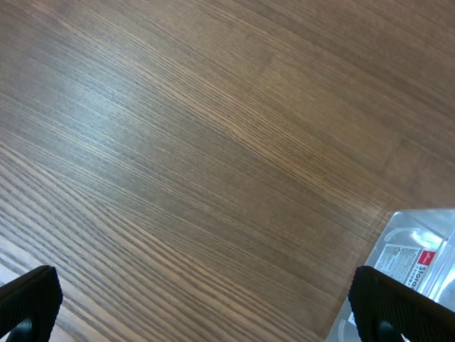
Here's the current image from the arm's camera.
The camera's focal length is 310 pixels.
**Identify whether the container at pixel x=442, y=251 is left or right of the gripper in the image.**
Right

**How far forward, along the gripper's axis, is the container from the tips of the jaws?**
4.0 inches

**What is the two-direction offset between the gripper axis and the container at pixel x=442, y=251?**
Right: 6.6 inches / down: 3.0 inches

